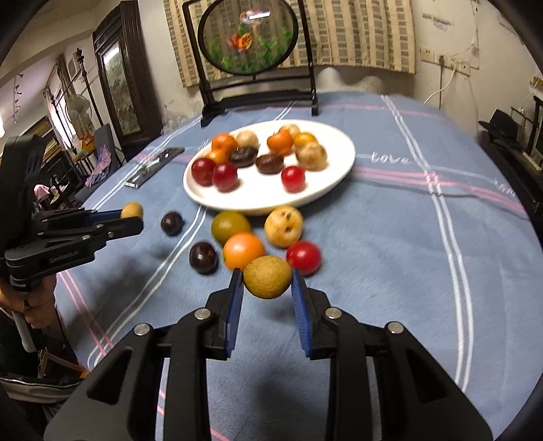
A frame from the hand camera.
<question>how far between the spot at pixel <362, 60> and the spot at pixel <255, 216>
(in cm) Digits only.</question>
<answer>108.6</answer>
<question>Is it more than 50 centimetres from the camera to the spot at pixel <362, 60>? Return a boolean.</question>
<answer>True</answer>
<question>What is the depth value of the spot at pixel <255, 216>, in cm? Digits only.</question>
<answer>24.4</answer>
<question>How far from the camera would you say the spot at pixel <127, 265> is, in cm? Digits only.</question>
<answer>22.2</answer>
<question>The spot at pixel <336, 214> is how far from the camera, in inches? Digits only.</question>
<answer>8.9</answer>
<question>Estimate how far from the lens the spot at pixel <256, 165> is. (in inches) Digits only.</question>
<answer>11.6</answer>
